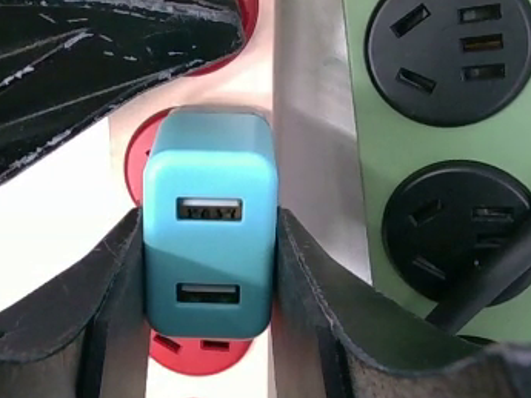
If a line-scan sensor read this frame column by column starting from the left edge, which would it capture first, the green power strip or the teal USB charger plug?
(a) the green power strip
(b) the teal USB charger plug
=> b
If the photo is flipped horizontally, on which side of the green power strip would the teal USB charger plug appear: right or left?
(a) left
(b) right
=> b
